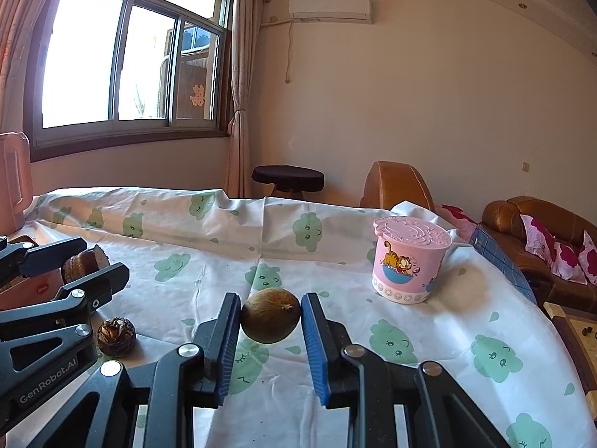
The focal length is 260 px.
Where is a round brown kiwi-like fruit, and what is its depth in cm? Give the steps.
Location: (271, 312)
Opposite edges: (270, 287), (270, 343)
Size in pixels = 343 − 287 = 56 px
Physical size ≈ 2.6 cm
Distance from the camera = focal length × physical size ÷ size in pixels = 260 × 2.6 ÷ 56 = 12.1 cm
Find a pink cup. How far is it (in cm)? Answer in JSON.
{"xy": [411, 245], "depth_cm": 25.3}
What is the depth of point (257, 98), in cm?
236.5
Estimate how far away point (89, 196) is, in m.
0.427
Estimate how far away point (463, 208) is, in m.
1.939
